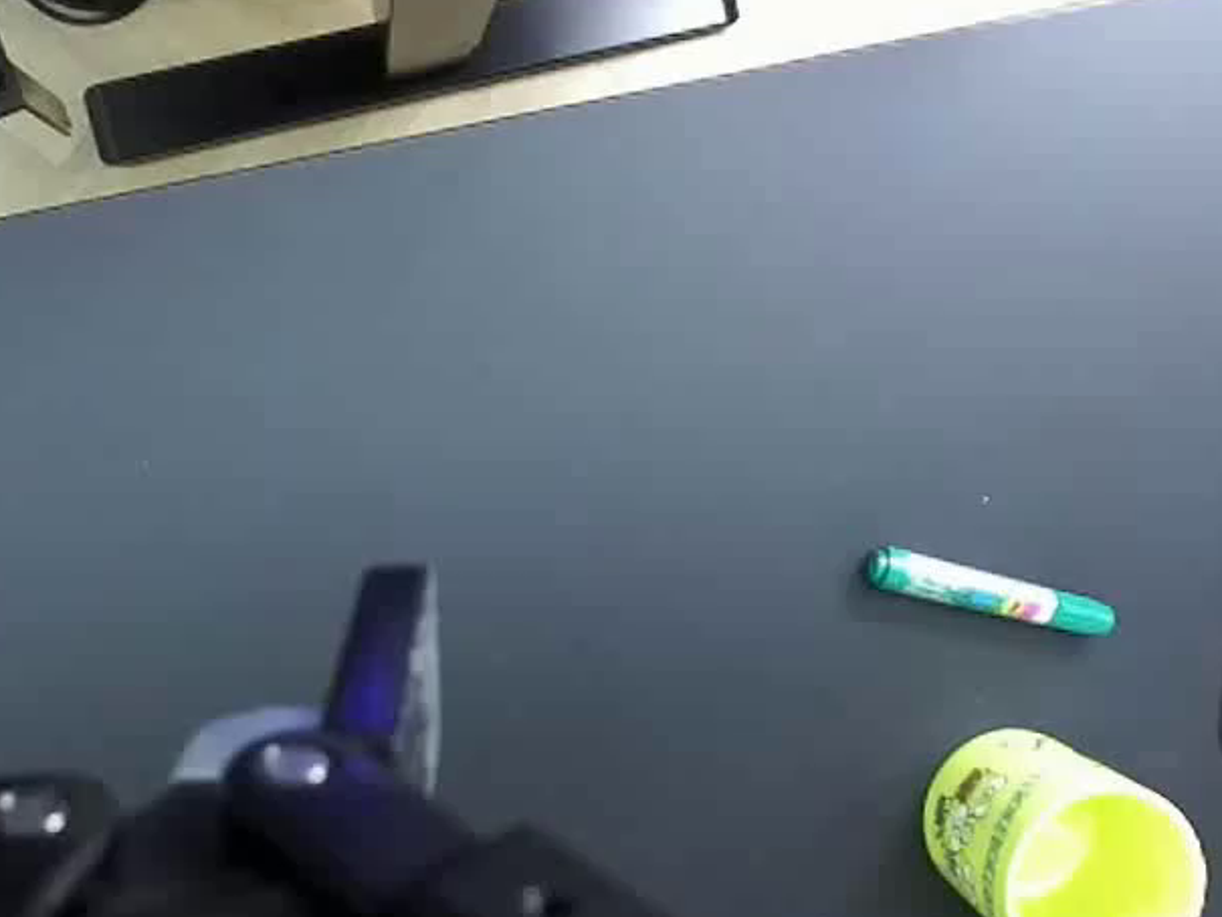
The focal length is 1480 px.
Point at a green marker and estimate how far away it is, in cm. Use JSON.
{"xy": [946, 582], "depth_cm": 66.8}
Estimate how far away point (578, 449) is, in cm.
66.2
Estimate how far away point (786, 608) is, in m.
0.680
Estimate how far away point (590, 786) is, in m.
0.674
